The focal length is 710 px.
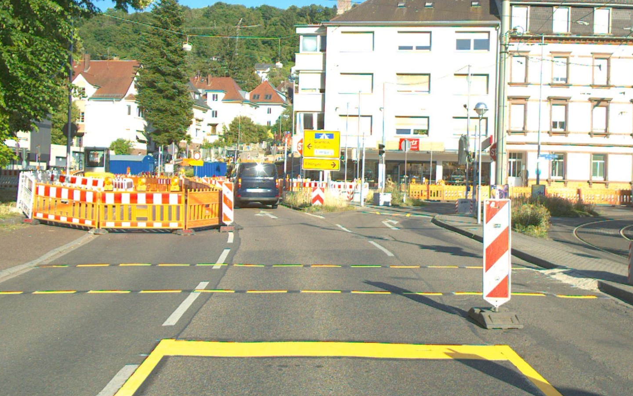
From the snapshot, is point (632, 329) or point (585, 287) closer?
point (632, 329)

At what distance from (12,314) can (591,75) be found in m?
48.9

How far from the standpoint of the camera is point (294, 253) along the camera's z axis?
14.0 m

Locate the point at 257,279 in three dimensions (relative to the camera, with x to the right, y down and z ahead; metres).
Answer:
(-0.86, 1.13, 10.49)

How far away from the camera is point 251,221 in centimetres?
2332

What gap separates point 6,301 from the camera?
877cm

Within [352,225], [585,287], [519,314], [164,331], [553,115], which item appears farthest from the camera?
[553,115]

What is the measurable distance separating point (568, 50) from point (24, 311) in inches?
1907

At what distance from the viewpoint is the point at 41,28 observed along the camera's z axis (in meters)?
20.0

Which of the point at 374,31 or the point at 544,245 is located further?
the point at 374,31

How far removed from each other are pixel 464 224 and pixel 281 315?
14914 mm

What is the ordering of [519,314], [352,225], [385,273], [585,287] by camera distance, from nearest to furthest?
[519,314]
[585,287]
[385,273]
[352,225]

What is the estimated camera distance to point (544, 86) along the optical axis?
5025cm

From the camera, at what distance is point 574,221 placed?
26675 millimetres

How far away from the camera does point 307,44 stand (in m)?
54.2

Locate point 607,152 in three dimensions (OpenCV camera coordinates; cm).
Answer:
(2094, -312, 4998)

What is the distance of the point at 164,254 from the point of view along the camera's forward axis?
1387 cm

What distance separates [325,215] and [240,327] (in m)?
19.9

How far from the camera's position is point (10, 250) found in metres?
13.7

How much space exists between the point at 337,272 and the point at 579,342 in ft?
16.9

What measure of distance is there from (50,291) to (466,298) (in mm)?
5316

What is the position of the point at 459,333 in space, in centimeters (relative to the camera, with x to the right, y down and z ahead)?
(141, 127, 696)

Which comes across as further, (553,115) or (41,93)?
(553,115)
